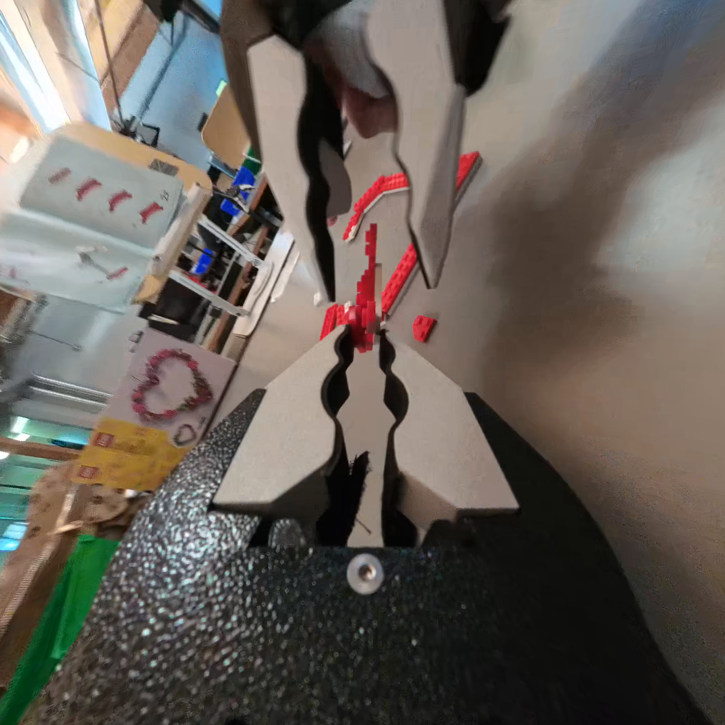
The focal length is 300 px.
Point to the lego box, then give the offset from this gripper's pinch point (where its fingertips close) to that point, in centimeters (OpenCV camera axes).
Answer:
(157, 412), offset (-32.3, 9.3, 32.6)

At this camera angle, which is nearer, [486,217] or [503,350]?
[503,350]

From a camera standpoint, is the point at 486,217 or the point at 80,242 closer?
the point at 486,217

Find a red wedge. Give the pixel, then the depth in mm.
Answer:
[424, 326], 193 mm

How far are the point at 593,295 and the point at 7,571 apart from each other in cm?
69.9

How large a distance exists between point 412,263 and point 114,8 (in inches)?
300.04

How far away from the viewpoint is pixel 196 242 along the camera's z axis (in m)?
3.316

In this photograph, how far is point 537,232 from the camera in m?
0.160

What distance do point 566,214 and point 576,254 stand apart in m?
0.026

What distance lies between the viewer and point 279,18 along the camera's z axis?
0.385 feet

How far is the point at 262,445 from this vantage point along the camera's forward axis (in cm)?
7.6

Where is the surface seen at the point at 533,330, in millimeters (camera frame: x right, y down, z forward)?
(79, -15, 141)

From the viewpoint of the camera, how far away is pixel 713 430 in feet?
0.288

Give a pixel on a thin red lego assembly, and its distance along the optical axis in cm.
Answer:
(366, 298), 13.6 cm

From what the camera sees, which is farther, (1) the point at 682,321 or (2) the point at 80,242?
(2) the point at 80,242

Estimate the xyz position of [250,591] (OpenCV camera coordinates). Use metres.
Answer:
(-0.017, 0.036, 0.047)

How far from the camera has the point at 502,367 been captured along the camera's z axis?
0.479 ft

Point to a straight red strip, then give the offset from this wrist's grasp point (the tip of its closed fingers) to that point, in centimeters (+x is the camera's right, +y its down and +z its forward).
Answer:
(400,274), offset (2.8, -5.0, 7.5)

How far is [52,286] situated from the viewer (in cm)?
38.7

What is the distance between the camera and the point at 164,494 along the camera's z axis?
0.214ft

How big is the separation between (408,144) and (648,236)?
0.100 m
